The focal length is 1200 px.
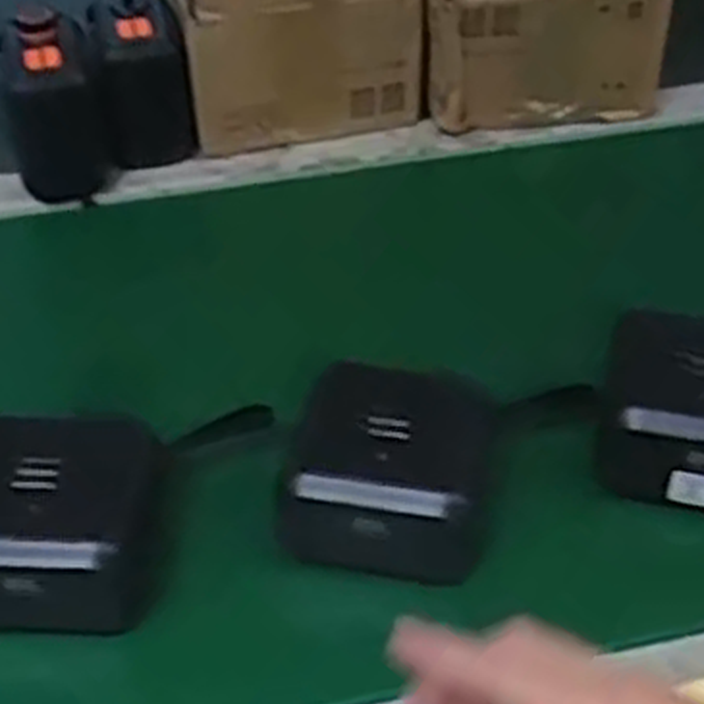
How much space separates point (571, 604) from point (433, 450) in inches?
3.73

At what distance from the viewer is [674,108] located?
0.847 m

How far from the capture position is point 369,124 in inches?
31.87

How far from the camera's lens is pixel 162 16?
75.5cm

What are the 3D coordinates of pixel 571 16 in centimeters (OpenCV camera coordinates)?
(14.0, -21.4, 75.5)

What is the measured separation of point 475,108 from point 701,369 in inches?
12.16

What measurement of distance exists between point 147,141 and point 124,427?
287 millimetres

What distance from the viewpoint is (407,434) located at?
21.04 inches

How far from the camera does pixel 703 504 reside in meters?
0.558

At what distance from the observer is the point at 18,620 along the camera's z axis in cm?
51.2

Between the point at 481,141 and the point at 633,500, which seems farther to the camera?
the point at 481,141

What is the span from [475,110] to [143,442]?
376 mm

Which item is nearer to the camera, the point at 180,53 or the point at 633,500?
the point at 633,500

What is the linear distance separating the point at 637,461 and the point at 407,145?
324 mm

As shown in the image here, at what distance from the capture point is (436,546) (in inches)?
20.34

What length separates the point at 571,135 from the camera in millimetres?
822

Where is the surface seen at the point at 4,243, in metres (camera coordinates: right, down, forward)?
(-0.247, -0.077, 0.855)

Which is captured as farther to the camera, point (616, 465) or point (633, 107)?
point (633, 107)

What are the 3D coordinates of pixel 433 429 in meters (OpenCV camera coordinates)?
(0.037, 0.035, 0.541)

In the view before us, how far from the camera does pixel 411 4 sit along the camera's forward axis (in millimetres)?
759

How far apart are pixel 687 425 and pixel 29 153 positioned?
1.475ft
